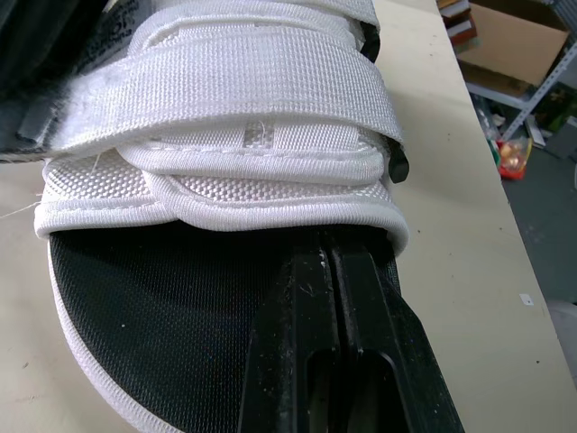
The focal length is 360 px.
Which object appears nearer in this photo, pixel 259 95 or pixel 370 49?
pixel 259 95

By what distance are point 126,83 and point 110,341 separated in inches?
2.37

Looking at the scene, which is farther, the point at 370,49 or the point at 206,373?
the point at 370,49

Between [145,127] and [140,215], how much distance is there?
0.021 metres

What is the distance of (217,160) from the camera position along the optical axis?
76mm

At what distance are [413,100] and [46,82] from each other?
0.216 metres

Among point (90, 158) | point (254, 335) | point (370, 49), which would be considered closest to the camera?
point (254, 335)

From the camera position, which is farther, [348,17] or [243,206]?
[348,17]

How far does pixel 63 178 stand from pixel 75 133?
1.3 cm

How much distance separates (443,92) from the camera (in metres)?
0.257

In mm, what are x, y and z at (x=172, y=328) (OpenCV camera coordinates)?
(-28, 27, 86)

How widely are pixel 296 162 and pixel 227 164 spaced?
0.015 m

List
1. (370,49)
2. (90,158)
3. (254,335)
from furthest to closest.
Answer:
(370,49) > (90,158) > (254,335)

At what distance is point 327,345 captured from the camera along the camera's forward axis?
0.186 feet

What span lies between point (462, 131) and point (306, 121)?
0.620ft

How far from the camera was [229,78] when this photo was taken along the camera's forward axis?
0.254 ft

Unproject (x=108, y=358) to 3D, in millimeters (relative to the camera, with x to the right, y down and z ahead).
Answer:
(-43, 33, 83)

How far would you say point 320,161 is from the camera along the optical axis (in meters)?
0.077

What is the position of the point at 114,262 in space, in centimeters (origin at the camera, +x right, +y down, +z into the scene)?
(-4.5, 1.2, 9.2)

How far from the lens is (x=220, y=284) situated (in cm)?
9.1

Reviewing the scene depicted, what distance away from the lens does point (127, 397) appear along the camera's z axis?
80 mm

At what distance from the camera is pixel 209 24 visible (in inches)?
3.35

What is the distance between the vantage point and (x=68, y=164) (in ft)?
0.281
